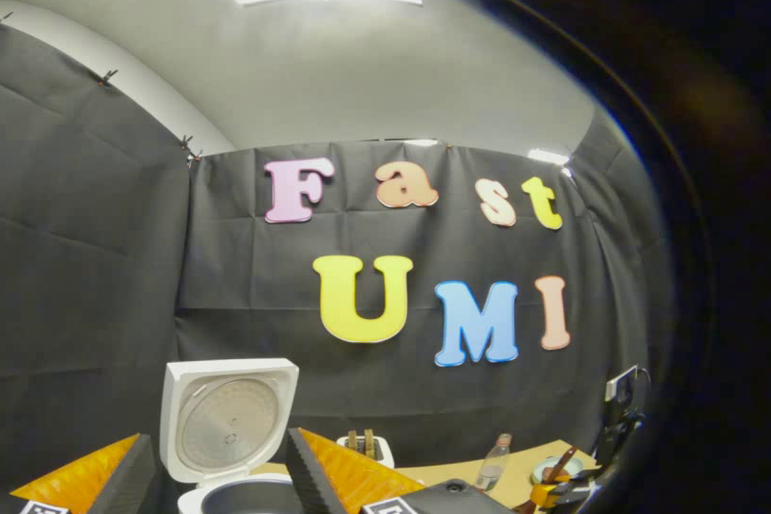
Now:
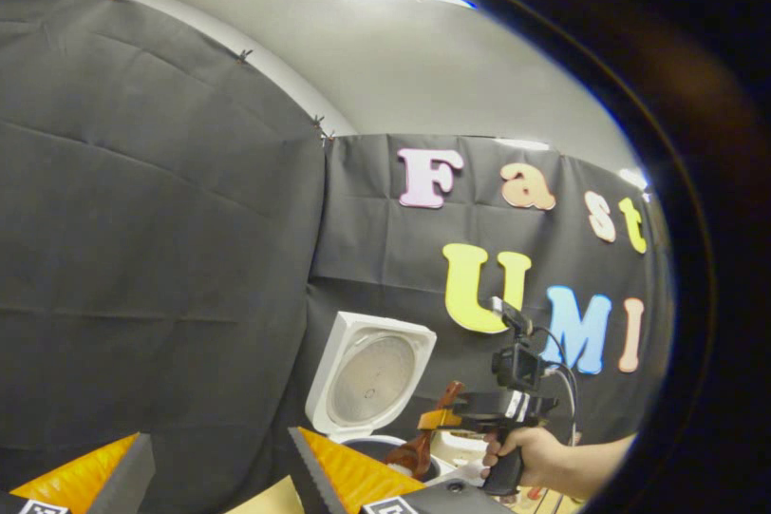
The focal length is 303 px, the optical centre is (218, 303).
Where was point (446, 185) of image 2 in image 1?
[315, 195]
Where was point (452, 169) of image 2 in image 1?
[322, 178]
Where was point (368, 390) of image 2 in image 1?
[227, 436]
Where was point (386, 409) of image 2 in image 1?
[260, 448]
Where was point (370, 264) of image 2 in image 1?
[237, 289]
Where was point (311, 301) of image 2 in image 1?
[181, 334]
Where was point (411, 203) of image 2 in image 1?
[278, 219]
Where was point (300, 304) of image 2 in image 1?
[169, 339]
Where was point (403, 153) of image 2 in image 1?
[269, 167]
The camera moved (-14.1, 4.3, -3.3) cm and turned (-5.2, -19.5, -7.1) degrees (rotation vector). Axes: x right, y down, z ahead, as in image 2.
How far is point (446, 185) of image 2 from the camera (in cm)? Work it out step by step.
In image 1: (315, 195)
Lens distortion: too large to triangulate
Depth ≈ 91.0 cm
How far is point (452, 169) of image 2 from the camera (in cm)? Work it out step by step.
In image 1: (322, 178)
Lens distortion: too large to triangulate
Depth ≈ 88.9 cm
